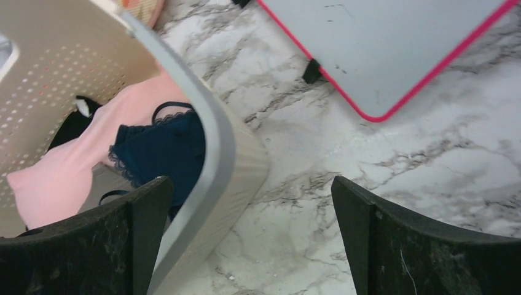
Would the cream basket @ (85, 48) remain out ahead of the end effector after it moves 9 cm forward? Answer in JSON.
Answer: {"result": true}
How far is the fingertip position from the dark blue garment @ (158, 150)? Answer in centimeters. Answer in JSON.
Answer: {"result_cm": 15.5}
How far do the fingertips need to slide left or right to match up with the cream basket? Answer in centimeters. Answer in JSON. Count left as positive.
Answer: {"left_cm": 18.8}
